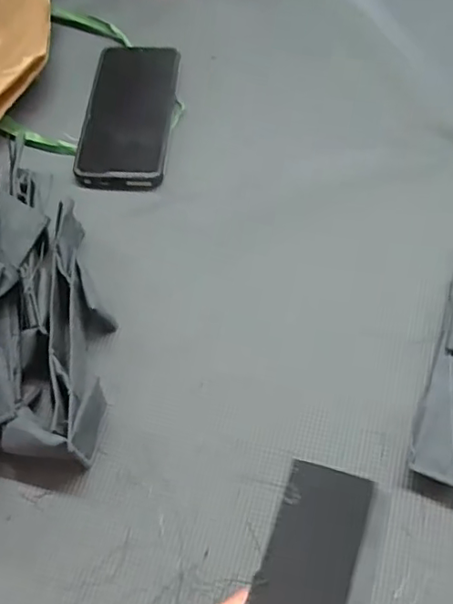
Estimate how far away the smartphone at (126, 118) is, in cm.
52.4
